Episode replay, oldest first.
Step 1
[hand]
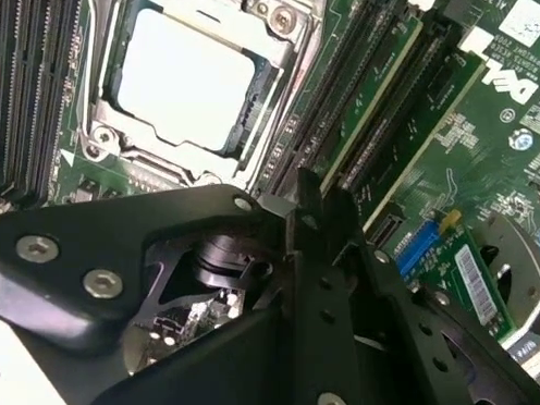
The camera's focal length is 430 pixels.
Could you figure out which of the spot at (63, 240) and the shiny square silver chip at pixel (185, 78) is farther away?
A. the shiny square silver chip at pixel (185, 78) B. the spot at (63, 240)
A. the shiny square silver chip at pixel (185, 78)
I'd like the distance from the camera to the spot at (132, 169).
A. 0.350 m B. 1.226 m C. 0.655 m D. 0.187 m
D. 0.187 m
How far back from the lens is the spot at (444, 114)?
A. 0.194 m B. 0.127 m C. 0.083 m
B. 0.127 m
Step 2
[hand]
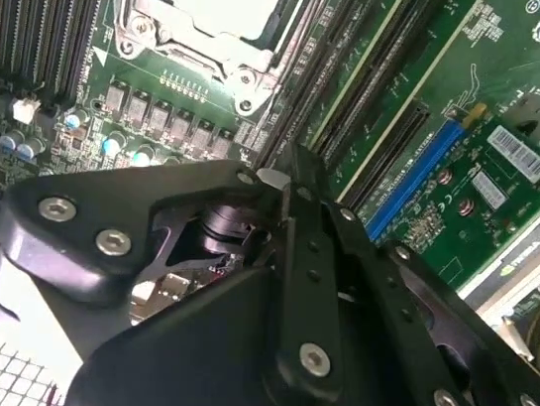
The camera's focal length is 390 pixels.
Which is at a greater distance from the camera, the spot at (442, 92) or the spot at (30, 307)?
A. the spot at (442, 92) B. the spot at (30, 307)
A. the spot at (442, 92)
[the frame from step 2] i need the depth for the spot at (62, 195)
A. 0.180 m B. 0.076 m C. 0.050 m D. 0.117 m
B. 0.076 m
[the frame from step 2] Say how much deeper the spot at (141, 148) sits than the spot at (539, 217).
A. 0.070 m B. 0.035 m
A. 0.070 m
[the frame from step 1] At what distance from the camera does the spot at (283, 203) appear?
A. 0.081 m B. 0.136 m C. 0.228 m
B. 0.136 m
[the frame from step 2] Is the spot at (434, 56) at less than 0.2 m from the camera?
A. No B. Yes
B. Yes
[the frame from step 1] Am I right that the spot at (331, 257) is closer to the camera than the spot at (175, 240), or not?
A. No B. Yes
A. No
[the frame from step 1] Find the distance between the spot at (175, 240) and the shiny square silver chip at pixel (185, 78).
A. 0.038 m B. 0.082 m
B. 0.082 m
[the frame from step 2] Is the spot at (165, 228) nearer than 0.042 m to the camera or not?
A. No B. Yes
A. No
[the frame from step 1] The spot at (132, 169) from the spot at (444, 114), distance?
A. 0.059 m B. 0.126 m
B. 0.126 m
